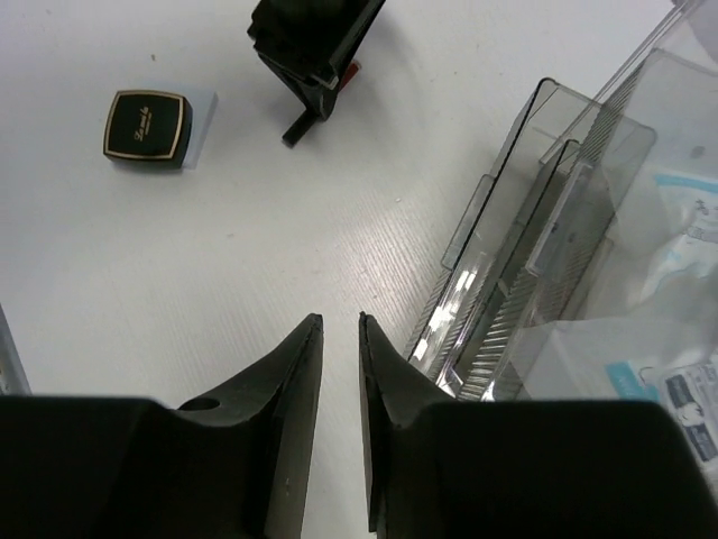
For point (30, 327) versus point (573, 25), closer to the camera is point (30, 327).
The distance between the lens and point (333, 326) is thirty-seven centimetres.
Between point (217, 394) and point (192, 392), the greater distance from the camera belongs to point (192, 392).
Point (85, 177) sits forty centimetres from the camera.
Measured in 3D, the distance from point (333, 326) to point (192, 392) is thirteen centimetres.
